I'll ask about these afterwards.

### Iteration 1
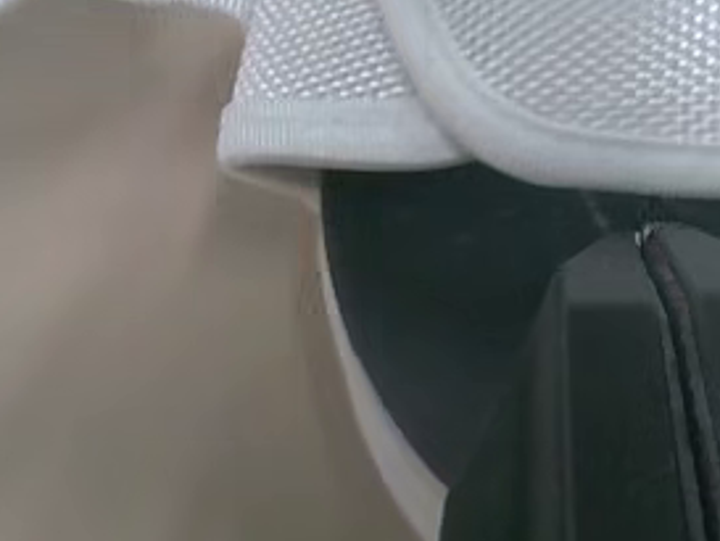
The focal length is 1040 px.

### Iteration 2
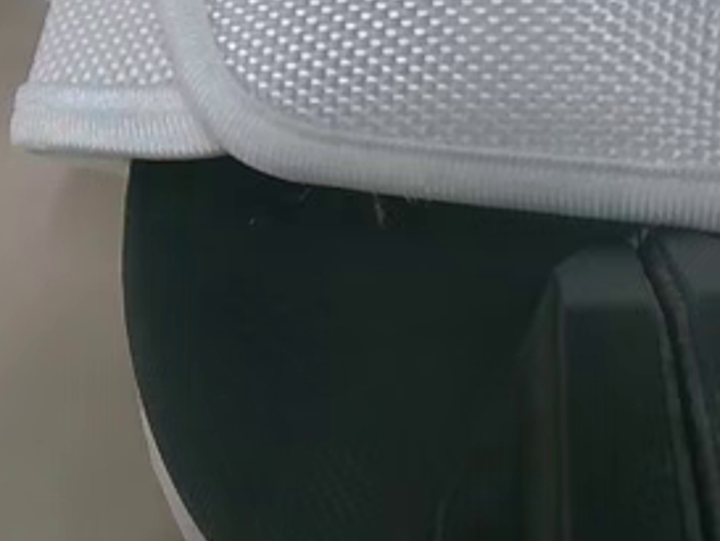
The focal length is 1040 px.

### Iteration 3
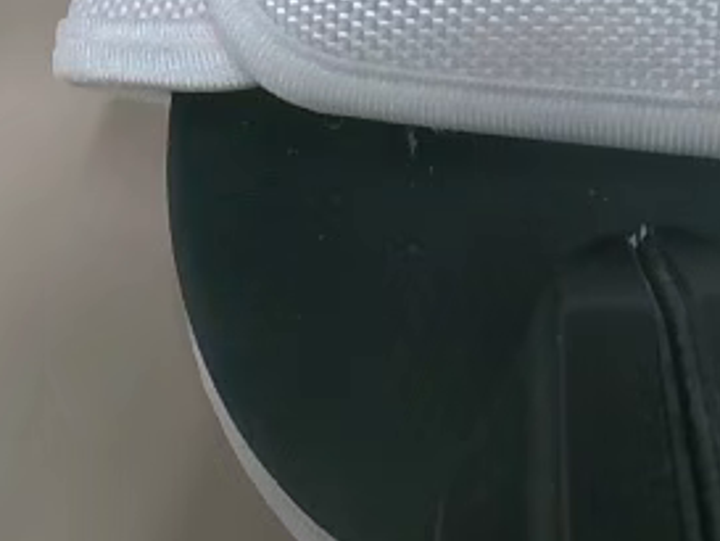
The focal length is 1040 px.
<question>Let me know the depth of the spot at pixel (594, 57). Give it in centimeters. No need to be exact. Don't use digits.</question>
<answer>nine centimetres</answer>
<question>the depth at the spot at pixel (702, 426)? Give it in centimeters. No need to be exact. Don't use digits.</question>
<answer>six centimetres</answer>
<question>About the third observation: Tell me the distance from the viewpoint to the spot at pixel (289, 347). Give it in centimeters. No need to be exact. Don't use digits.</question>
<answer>eleven centimetres</answer>
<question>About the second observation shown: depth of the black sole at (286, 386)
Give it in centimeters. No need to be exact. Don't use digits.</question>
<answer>eleven centimetres</answer>
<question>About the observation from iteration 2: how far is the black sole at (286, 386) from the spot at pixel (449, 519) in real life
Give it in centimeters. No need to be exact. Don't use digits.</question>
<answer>five centimetres</answer>
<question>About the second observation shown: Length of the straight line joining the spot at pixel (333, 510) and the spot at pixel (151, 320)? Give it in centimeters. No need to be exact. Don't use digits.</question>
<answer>three centimetres</answer>
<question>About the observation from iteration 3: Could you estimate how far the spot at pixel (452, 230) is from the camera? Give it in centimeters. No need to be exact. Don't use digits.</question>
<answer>eleven centimetres</answer>
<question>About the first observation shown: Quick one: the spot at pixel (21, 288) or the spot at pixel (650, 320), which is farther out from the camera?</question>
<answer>the spot at pixel (21, 288)</answer>
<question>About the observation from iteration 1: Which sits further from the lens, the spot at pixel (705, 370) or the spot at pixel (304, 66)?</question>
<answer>the spot at pixel (304, 66)</answer>
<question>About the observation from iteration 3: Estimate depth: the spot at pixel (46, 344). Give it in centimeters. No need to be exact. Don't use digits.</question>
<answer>fifteen centimetres</answer>
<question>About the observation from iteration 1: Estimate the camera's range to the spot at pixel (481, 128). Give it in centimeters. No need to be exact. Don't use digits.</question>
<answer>eleven centimetres</answer>
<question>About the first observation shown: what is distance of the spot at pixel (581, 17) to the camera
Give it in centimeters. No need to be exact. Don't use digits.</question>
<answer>eleven centimetres</answer>
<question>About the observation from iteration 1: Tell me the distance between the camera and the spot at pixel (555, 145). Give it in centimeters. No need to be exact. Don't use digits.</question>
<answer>eleven centimetres</answer>
